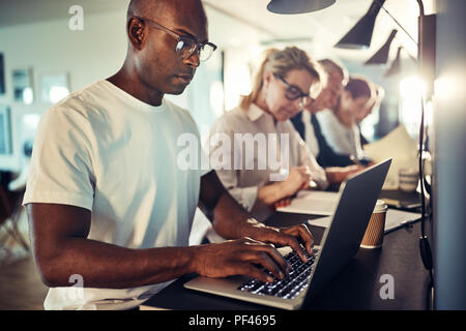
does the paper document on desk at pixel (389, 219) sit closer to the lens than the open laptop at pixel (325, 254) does No.
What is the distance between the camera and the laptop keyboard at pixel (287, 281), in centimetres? 104.7 centimetres.
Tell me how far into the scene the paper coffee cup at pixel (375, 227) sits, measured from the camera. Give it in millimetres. Its depth is about 1246 millimetres.
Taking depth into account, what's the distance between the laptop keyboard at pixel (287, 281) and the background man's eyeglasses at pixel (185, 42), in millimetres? I'd say 524 millimetres.
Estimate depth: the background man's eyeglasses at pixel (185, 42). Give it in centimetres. Roughly 125.2 centimetres.
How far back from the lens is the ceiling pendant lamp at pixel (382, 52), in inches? It's about 91.1 inches away.
